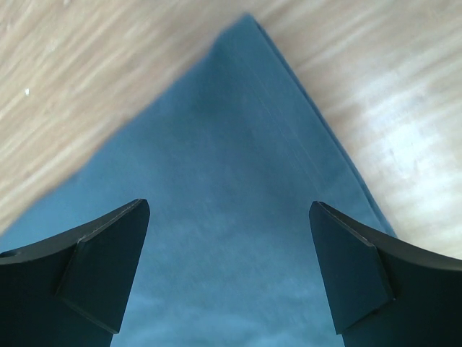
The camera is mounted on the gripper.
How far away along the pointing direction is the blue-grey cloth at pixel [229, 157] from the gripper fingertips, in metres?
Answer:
~0.036 metres
